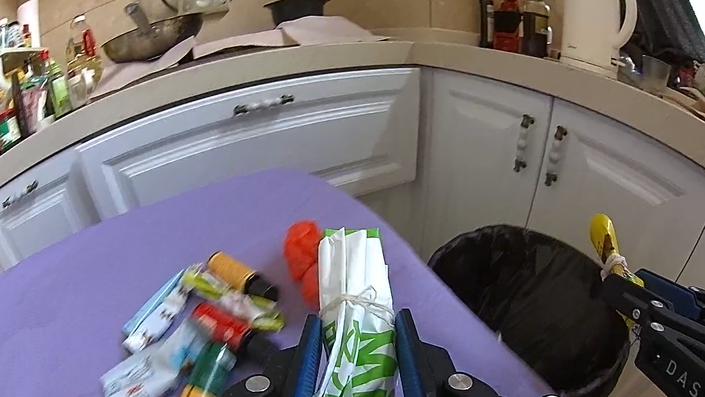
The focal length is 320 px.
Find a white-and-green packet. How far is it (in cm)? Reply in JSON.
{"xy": [354, 288], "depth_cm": 11.8}
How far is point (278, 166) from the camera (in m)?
0.64
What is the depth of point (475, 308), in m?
0.46
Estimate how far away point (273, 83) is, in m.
0.55
